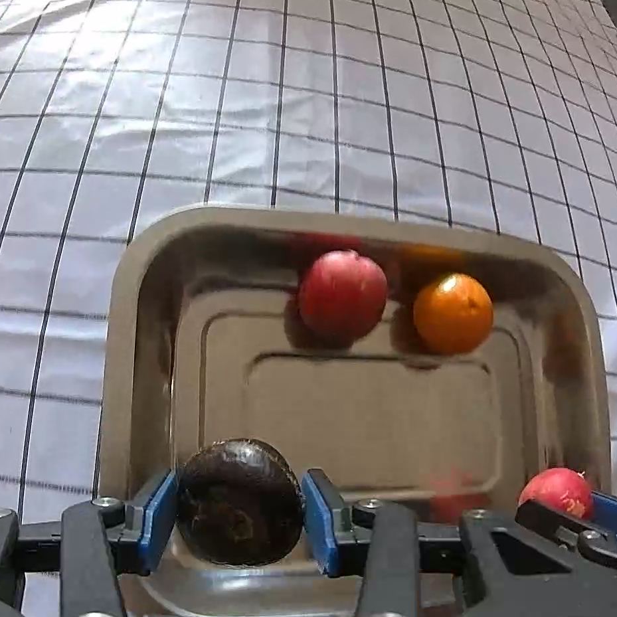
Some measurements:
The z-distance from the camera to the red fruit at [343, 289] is 0.211 m.
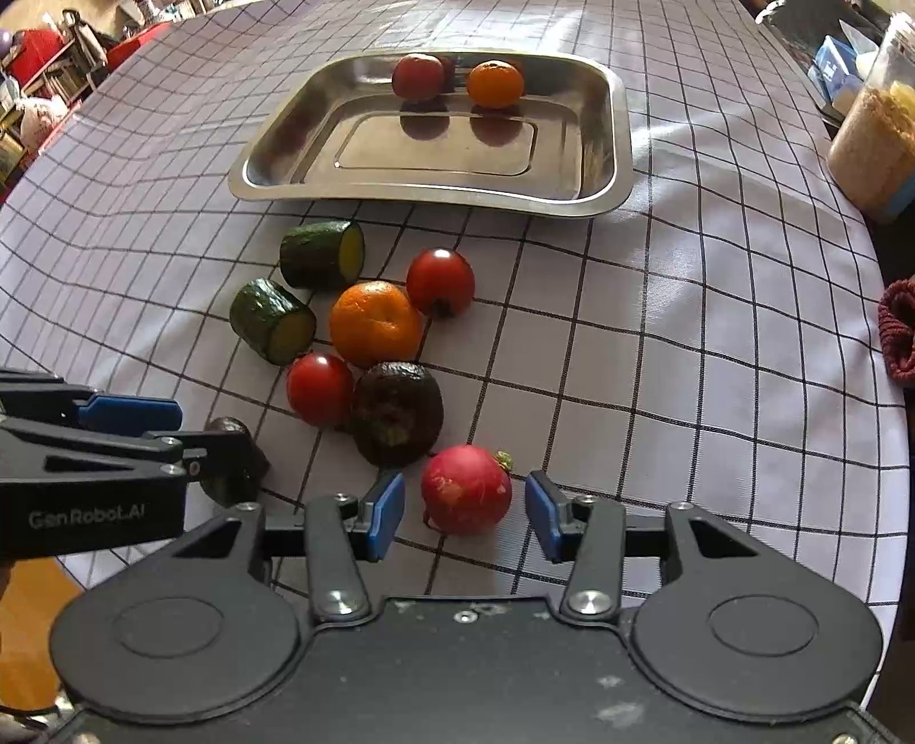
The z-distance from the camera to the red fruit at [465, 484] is 0.153 m.
